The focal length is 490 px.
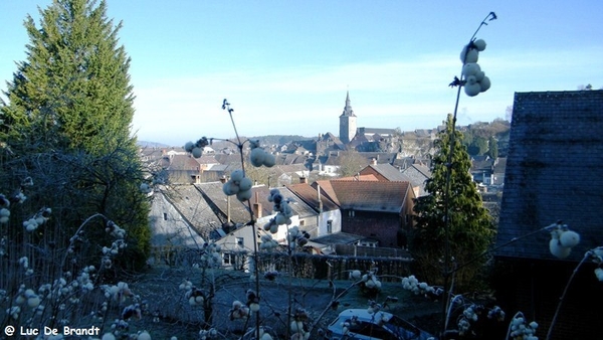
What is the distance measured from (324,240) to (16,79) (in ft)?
60.0

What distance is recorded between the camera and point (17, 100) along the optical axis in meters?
13.1

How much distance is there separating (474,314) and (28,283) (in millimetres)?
3590

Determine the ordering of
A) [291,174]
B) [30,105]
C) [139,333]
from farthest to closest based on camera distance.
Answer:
1. [291,174]
2. [30,105]
3. [139,333]

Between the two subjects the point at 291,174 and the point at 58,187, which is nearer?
the point at 58,187

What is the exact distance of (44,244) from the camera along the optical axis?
4.83 meters

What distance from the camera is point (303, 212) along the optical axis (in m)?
31.3

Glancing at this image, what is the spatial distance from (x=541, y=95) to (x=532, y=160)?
194 cm

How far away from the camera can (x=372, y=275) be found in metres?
2.68

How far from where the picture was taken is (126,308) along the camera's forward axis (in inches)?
87.2

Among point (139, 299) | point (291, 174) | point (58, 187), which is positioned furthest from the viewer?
point (291, 174)

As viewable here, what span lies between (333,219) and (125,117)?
854 inches

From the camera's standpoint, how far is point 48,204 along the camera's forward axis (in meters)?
8.08

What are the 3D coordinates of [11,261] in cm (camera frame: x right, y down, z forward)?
(-243, 76, 407)

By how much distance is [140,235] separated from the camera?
46.3ft

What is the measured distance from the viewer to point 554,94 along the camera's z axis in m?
11.0

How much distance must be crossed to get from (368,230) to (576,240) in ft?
109

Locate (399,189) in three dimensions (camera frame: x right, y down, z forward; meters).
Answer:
(6.88, 1.38, 34.12)

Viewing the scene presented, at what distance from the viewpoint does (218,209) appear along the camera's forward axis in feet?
89.1

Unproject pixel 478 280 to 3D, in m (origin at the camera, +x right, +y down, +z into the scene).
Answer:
(4.70, 2.92, 12.88)

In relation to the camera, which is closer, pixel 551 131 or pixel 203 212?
pixel 551 131

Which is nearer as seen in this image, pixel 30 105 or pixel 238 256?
pixel 30 105

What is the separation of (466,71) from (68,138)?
1303 centimetres
